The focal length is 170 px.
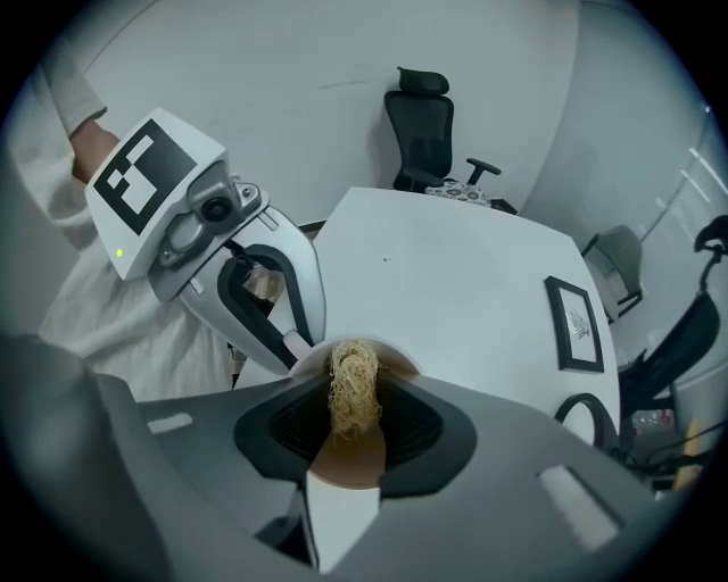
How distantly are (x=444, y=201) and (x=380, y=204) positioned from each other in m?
0.143

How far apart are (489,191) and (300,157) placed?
5.751 ft

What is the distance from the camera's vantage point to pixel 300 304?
11.3 cm

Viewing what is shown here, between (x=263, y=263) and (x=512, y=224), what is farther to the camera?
(x=512, y=224)

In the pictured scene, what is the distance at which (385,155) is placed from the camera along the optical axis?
3.480ft

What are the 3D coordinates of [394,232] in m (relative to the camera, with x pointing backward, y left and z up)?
(-0.283, -0.056, 0.091)

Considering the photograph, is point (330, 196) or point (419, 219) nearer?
point (419, 219)

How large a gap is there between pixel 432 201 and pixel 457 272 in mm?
194

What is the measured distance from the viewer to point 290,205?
126.0 cm

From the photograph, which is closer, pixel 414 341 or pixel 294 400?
pixel 294 400

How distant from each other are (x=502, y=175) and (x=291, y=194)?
1898mm

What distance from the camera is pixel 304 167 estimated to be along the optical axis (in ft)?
3.449

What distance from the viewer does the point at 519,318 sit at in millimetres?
182

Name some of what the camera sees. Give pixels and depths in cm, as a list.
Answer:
- yellowish fibre scrubber (353, 382): 9.6 cm

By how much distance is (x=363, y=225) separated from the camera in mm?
298

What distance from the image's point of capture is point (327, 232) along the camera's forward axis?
0.965 ft

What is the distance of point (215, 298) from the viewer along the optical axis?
9.2 centimetres

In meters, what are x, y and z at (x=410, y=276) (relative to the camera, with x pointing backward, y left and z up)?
(-0.230, -0.067, 0.012)
